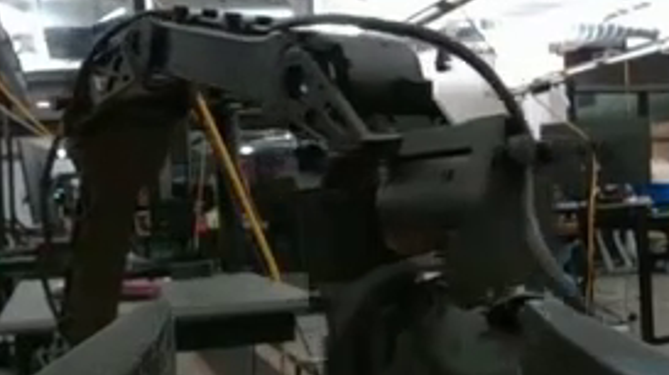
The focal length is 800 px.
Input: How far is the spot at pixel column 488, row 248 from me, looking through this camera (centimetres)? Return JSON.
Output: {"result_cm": 35.5}
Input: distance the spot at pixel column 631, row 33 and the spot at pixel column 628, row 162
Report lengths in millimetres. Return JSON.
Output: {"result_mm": 1009}
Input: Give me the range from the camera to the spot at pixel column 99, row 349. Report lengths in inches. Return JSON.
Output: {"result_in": 3.4}
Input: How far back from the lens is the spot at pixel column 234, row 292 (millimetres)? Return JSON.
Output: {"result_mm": 1227}
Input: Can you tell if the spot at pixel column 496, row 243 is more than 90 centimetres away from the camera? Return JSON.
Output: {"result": false}
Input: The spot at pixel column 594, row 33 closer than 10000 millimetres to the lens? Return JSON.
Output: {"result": true}
